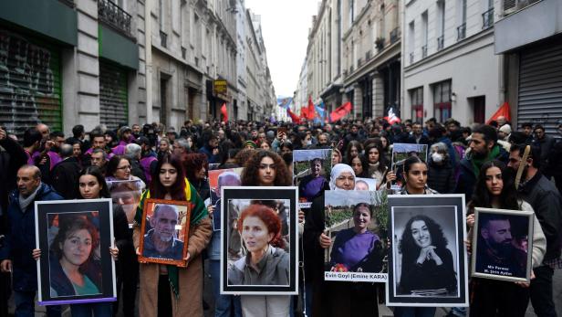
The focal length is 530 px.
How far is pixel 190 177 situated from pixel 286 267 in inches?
87.2

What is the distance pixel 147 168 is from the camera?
803cm

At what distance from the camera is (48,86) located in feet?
36.2

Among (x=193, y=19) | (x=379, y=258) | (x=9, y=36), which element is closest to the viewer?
(x=379, y=258)

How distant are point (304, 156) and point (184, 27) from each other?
65.1 ft

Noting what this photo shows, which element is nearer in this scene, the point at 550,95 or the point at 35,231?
the point at 35,231

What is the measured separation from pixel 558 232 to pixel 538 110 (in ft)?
36.3

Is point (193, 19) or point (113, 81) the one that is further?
point (193, 19)

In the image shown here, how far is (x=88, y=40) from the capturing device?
12.3 m

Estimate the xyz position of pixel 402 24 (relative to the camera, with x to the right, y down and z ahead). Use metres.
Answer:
(6.09, -6.70, 26.34)

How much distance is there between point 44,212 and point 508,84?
47.3ft

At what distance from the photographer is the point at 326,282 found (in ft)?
13.2

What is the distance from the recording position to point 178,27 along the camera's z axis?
23.5m

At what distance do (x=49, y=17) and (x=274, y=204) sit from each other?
8159 millimetres

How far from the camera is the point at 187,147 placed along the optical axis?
9141 mm

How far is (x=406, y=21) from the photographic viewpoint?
86.0 ft

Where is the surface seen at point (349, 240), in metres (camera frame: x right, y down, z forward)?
(0.49, 0.58, 3.74)

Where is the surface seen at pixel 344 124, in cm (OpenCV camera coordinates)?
(281, -149, 2333)

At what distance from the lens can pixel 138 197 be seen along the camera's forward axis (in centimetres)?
539

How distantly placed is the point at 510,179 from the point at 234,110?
48972mm

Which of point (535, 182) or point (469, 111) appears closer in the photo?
point (535, 182)

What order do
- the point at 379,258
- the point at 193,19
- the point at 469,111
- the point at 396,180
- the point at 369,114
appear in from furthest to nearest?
the point at 369,114
the point at 193,19
the point at 469,111
the point at 396,180
the point at 379,258

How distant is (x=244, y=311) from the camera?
402 cm
